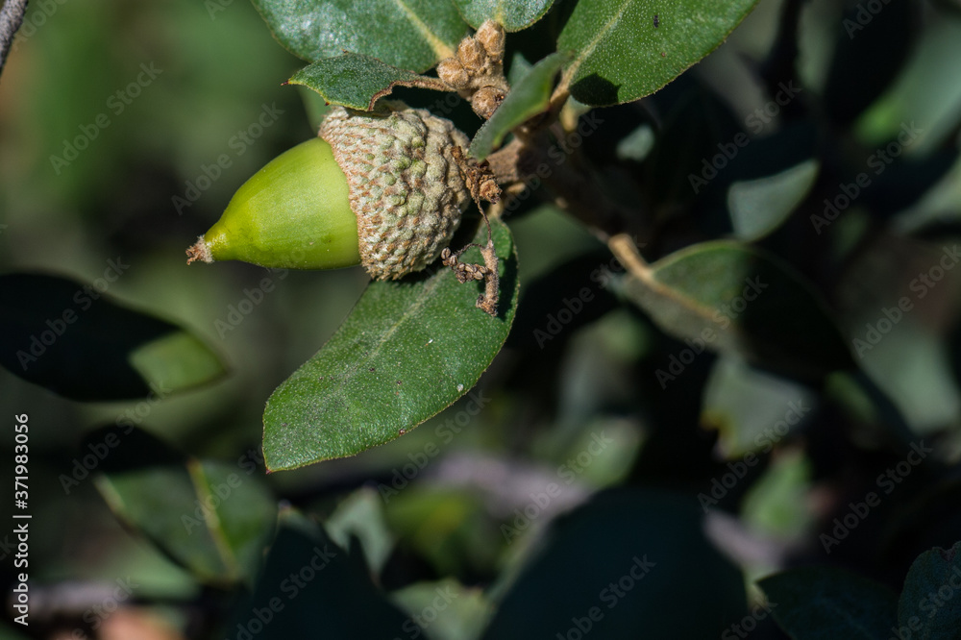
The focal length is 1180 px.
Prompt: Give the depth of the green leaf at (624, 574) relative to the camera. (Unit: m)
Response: I'd say 0.132 m.

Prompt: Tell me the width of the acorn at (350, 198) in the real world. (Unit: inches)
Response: Close to 0.7 in.

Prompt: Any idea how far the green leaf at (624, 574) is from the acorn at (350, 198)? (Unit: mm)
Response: It's about 53 mm.

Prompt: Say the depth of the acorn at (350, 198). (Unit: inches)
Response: Around 4.5 in.

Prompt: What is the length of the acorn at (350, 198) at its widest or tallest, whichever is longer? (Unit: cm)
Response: 2.8 cm or so.

